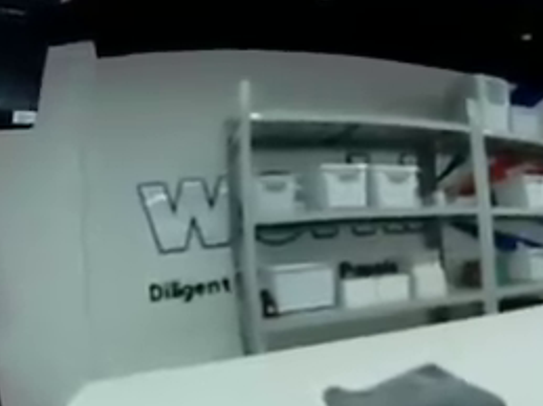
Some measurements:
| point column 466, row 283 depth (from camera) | 313.7 cm. |
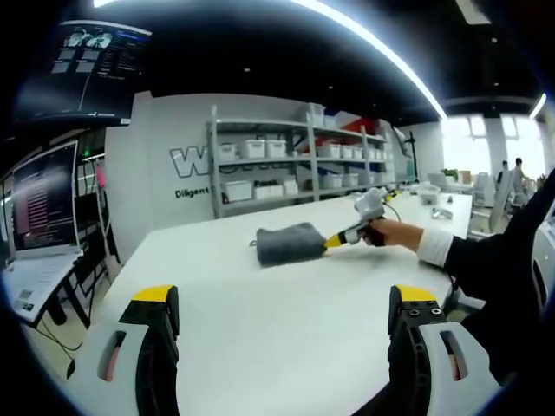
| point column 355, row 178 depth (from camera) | 350.9 cm. |
